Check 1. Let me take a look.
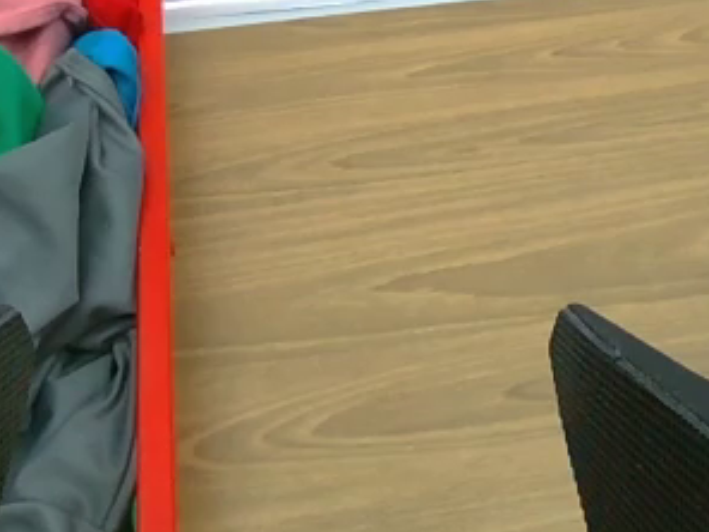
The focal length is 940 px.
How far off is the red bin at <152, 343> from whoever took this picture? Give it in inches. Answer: About 15.1 inches.
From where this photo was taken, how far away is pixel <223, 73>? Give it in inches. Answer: About 23.8 inches.
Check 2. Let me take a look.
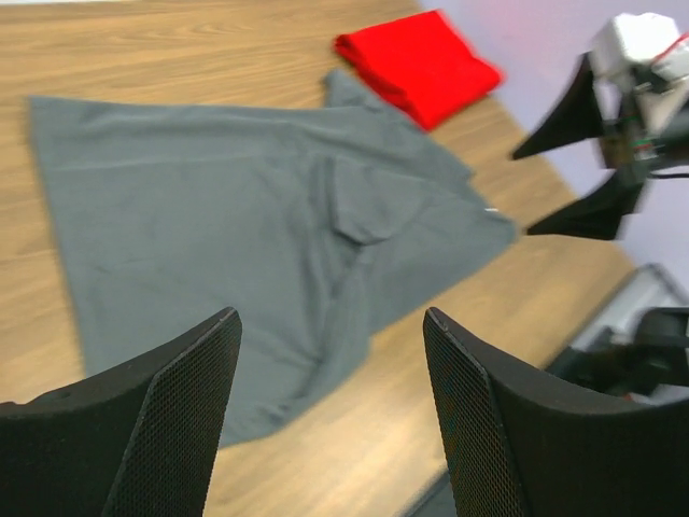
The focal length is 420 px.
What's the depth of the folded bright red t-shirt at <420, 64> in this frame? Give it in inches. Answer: About 27.8 inches.
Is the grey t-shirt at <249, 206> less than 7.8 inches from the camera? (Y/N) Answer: N.
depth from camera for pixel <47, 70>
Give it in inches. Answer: About 18.4 inches.
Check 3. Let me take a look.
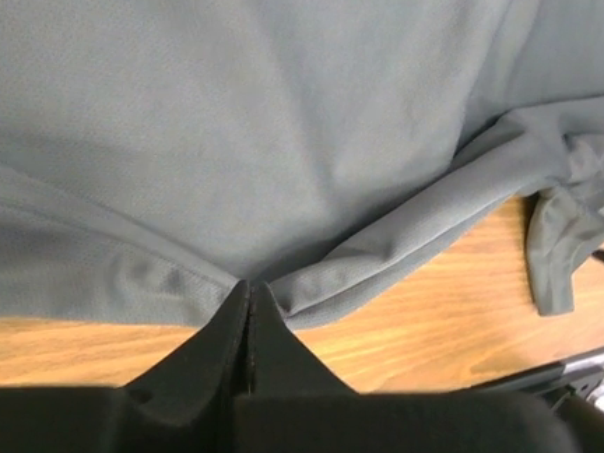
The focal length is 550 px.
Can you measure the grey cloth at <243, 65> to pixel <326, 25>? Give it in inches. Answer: About 1.3 inches.
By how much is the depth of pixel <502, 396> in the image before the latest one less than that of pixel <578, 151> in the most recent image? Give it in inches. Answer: 9.2 inches.
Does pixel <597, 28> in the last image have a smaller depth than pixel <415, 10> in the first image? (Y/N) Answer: Y.
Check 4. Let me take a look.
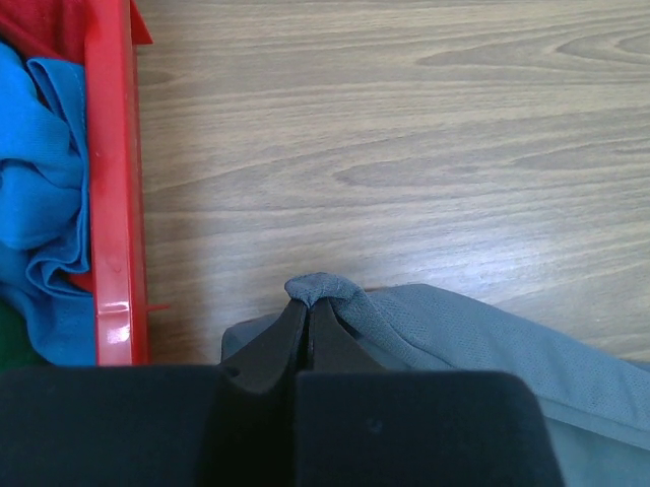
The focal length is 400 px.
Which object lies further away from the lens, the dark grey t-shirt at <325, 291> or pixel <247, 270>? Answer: Pixel <247, 270>.
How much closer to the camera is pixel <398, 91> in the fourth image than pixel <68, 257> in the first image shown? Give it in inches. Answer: 5.7 inches.
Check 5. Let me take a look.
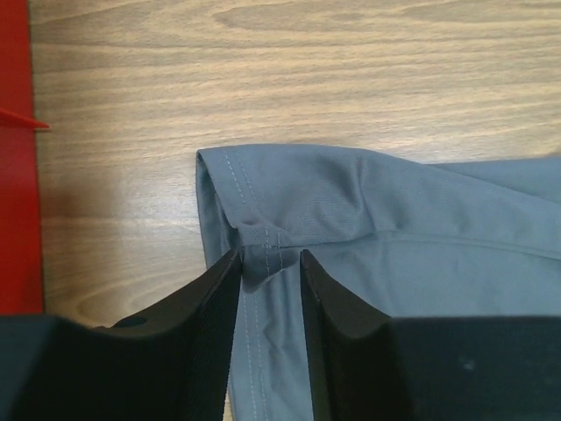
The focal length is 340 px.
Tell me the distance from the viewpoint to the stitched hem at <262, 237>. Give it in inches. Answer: About 7.5 inches.
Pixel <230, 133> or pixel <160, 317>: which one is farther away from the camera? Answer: Pixel <230, 133>.
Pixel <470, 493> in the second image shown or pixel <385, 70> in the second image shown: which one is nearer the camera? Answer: Pixel <470, 493> in the second image shown.
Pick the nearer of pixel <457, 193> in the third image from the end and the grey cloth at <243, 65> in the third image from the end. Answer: The grey cloth at <243, 65> in the third image from the end.
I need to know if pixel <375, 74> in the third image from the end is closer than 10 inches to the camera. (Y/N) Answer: Y.
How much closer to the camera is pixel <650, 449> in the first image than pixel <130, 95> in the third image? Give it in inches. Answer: 1.9 inches.
